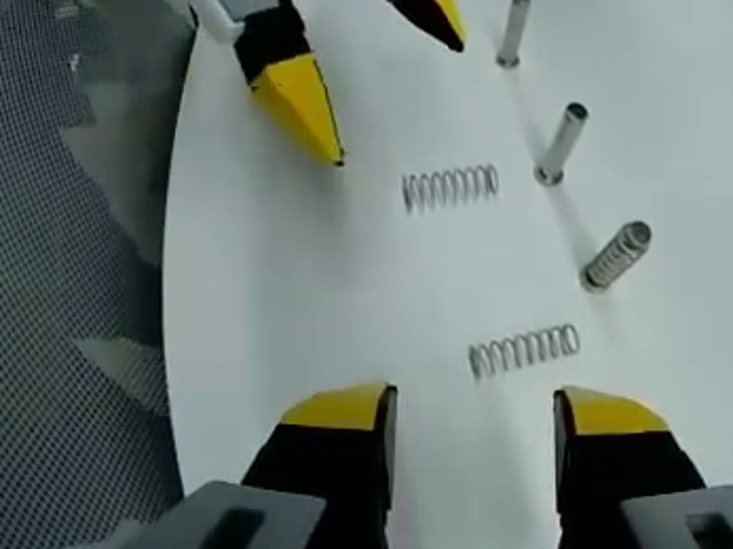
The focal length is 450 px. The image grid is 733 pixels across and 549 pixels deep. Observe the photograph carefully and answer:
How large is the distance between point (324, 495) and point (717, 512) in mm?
66

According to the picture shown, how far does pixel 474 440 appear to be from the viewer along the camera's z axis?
0.640 ft

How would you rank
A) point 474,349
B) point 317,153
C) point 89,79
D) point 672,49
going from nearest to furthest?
point 317,153
point 474,349
point 89,79
point 672,49

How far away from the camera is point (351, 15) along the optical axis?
1.004 feet

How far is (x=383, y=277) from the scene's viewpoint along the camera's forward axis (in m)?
0.229

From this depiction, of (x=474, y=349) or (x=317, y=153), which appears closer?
(x=317, y=153)

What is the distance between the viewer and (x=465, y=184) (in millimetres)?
242

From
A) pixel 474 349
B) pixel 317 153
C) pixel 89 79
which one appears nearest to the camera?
pixel 317 153

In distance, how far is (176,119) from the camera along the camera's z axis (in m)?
0.304

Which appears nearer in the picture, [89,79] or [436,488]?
[436,488]

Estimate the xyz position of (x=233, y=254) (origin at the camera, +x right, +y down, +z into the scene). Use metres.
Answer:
(-0.074, -0.009, 0.242)

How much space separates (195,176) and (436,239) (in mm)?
155

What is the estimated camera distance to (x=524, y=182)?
0.239 meters

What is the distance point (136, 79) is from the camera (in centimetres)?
27.4

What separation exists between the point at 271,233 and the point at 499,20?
234 mm

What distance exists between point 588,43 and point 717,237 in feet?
0.588

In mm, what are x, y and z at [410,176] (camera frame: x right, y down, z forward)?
(25, -55, 248)

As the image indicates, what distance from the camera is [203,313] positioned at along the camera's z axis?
23.2cm

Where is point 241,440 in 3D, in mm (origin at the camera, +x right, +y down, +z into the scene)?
(-64, 83, 206)

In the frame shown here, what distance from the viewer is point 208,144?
10.71 inches

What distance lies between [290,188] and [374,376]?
0.115 meters

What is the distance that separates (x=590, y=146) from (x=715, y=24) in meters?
0.248
